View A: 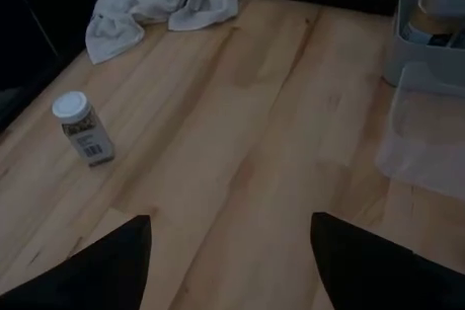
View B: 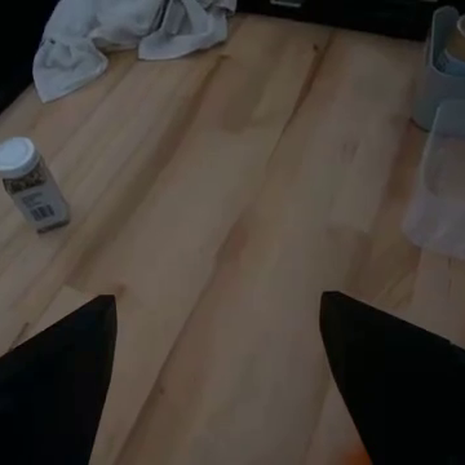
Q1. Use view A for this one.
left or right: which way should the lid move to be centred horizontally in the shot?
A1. right

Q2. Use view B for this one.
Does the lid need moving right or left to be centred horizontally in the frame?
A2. right

